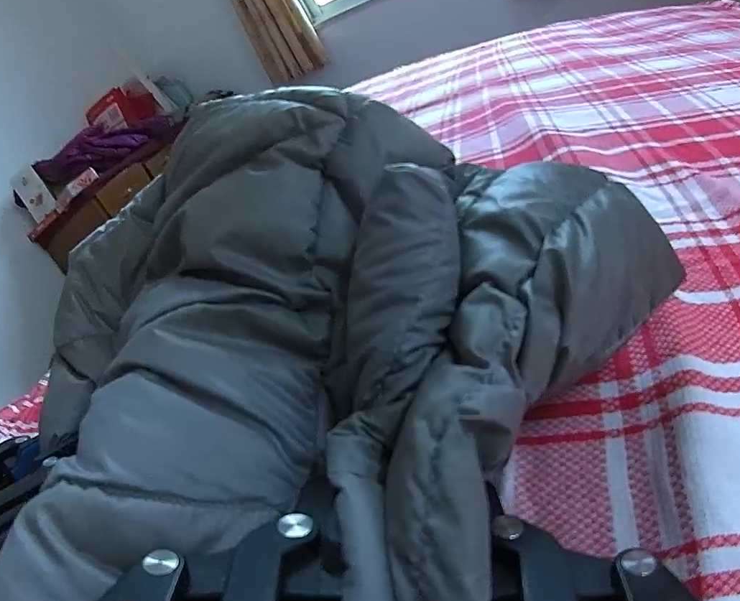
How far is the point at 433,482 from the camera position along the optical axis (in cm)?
7.9

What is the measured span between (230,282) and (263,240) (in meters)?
0.015

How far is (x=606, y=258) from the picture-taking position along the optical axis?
4.26 inches

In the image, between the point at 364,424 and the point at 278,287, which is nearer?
the point at 364,424

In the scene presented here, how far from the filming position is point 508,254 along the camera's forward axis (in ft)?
0.357

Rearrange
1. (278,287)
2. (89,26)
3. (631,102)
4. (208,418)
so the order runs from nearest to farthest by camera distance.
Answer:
(208,418) → (278,287) → (631,102) → (89,26)

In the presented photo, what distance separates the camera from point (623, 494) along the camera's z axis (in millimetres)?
101

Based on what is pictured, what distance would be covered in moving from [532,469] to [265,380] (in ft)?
0.275

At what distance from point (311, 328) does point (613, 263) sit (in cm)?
8.6

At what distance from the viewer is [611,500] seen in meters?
0.102

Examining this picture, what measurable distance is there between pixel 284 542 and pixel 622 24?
41.48 inches

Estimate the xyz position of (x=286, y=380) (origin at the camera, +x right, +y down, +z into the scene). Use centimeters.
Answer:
(-2.2, 2.0, 11.0)

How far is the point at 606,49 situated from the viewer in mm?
514

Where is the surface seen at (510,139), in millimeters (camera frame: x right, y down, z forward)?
(117, -139, 344)

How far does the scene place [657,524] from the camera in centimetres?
8.9

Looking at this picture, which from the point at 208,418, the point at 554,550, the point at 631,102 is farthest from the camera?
the point at 631,102

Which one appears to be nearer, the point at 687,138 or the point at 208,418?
the point at 208,418

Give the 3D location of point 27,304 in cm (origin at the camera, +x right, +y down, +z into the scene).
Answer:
(-149.1, -1.6, 148.6)

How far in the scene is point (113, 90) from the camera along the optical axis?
69.64 inches

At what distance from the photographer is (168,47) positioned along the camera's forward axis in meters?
1.993

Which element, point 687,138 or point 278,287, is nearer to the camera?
point 278,287

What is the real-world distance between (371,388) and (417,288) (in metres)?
0.026

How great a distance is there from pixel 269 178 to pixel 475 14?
2000mm
